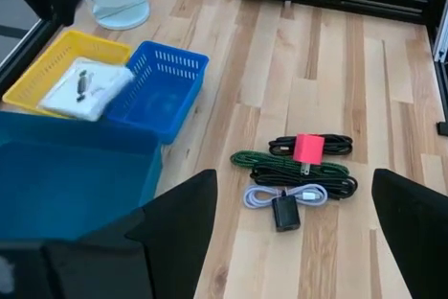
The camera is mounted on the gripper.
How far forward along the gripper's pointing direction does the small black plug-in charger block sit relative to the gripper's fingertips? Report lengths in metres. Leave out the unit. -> 0.248
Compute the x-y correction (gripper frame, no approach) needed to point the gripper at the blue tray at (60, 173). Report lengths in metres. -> 0.298 left and 0.146 down
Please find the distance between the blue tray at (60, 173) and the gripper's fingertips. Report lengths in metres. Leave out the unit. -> 0.433
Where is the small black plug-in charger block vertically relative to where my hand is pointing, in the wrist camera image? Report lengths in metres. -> 0.171 down
